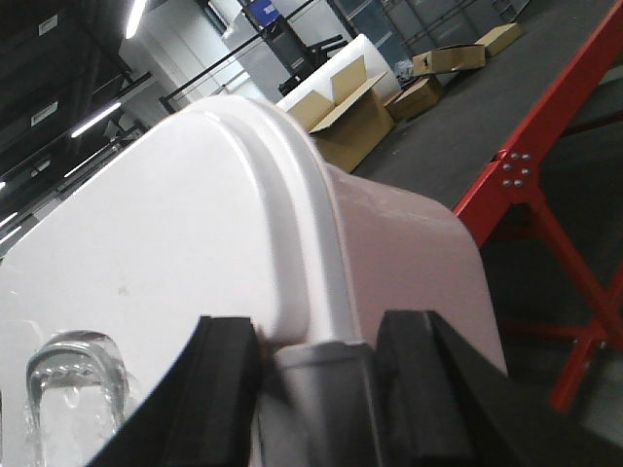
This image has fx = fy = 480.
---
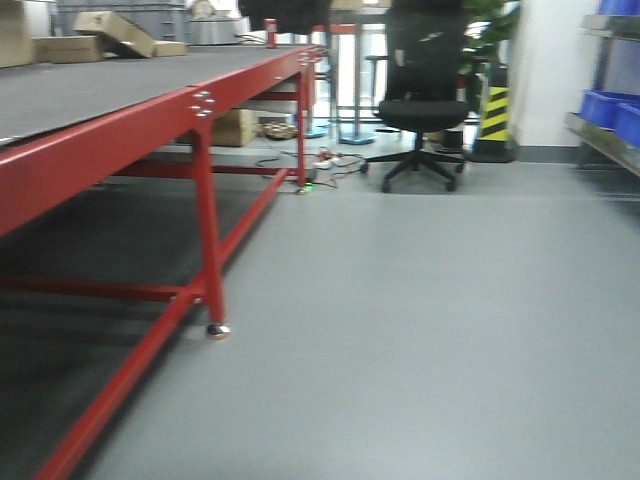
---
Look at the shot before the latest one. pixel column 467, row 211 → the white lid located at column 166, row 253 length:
92.8 cm
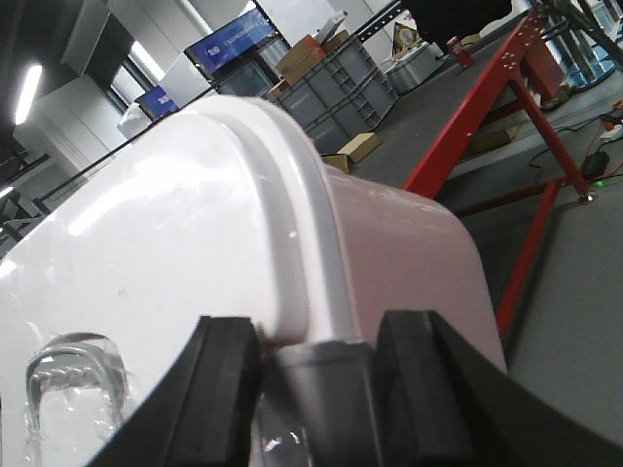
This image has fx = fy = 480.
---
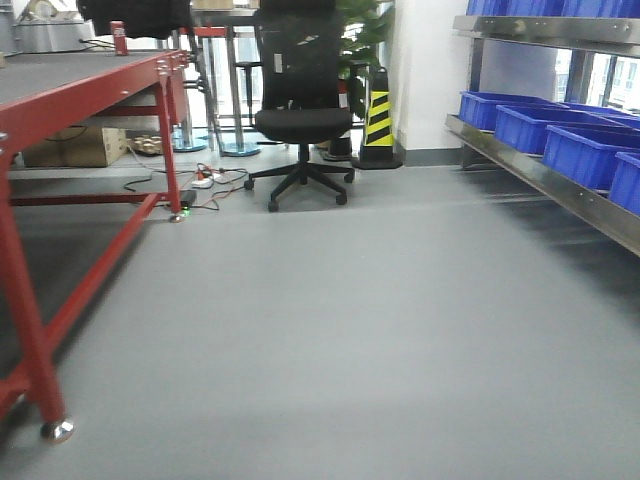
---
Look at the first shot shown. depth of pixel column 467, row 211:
101.2 cm
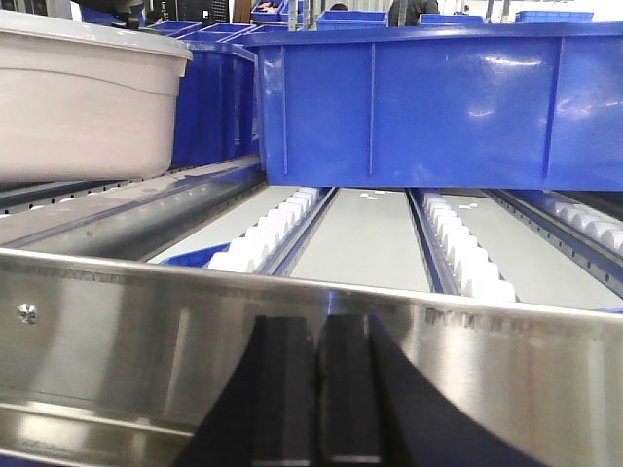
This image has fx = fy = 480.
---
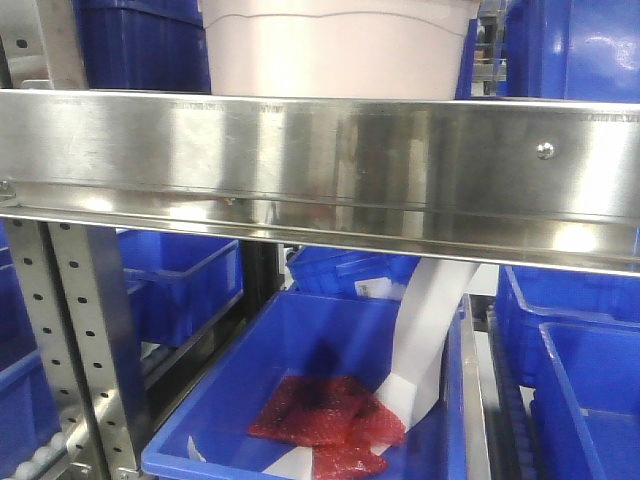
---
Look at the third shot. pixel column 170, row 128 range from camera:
20.5 cm
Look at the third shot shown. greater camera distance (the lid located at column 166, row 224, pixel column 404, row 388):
The lid located at column 166, row 224
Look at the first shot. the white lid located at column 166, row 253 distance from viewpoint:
16.5 cm
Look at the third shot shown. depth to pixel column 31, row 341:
20.6 cm
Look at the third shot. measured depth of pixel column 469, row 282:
25.6 cm
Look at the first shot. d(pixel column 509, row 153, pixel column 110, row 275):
104.0 cm
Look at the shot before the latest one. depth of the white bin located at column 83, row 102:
46.2 cm
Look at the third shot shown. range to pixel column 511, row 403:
7.7 cm
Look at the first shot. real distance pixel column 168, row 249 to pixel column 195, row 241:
1.4 cm
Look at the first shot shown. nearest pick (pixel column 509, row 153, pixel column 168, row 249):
Pixel column 168, row 249
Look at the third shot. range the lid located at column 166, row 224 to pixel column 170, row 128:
5.6 cm
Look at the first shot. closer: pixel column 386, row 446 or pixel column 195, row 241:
Pixel column 386, row 446
